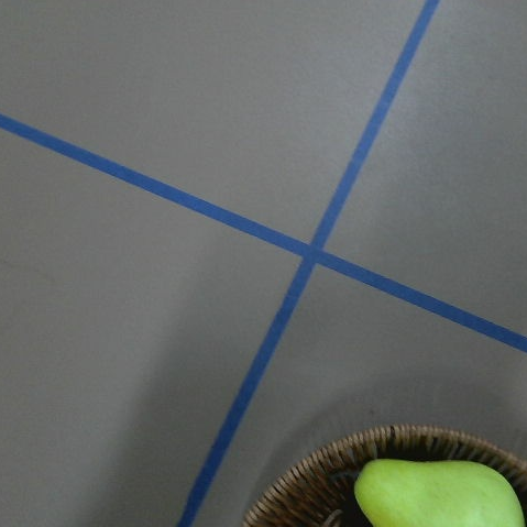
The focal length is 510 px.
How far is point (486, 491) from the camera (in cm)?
25.9
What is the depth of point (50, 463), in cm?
32.0
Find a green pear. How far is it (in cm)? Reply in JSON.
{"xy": [437, 498], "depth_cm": 25.6}
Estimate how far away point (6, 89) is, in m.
0.371
